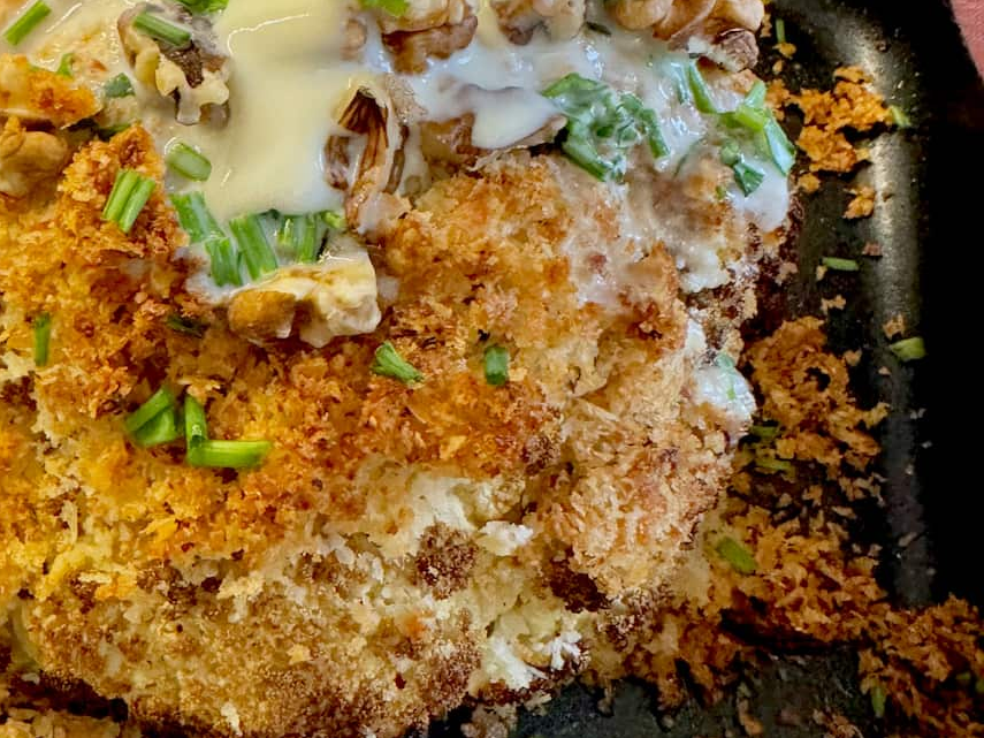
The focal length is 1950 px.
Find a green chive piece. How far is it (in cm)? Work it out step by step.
Position in the image: (229, 454)
Endpoints: (188, 457), (273, 447)
Apparent span = sqrt((273 - 188)**2 + (457 - 447)**2) = 86 px
Actual span ~ 1.4 cm
Depth = focal length * actual span / apparent span = 1950 * 1.4 / 86 = 31.7 cm
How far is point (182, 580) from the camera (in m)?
0.323
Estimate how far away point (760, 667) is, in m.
0.374
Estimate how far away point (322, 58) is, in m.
0.328
